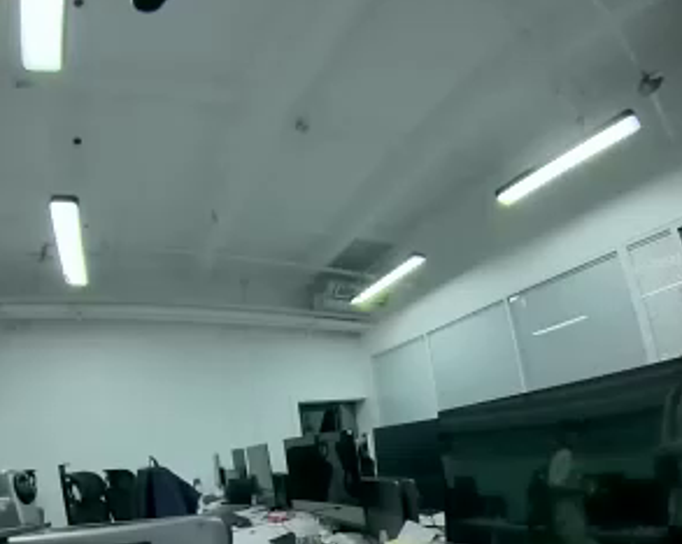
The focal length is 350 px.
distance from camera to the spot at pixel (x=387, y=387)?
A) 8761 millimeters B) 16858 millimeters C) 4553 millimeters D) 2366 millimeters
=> C)
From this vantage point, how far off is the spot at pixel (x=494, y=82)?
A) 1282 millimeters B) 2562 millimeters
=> B)
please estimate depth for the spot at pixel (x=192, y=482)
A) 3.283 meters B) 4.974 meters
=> A)
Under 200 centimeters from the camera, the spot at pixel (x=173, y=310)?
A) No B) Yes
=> A)
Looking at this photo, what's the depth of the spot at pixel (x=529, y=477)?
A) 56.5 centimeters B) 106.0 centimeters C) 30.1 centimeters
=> A)
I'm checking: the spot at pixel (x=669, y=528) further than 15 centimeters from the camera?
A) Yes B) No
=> A)
